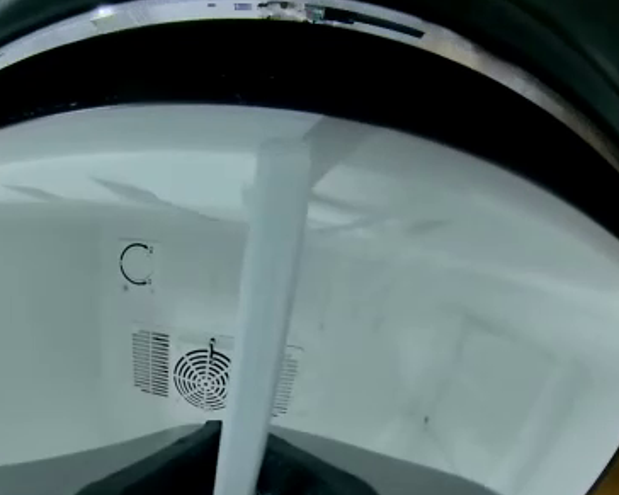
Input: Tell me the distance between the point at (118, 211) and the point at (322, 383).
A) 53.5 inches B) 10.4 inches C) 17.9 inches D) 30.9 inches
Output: B
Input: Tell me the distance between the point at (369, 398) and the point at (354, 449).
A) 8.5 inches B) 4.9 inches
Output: A
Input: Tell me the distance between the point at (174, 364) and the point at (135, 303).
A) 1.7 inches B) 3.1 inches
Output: B
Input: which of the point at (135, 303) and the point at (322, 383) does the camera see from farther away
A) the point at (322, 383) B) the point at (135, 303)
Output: A
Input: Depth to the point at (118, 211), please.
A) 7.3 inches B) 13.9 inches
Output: A
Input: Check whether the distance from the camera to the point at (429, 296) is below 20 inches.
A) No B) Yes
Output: B
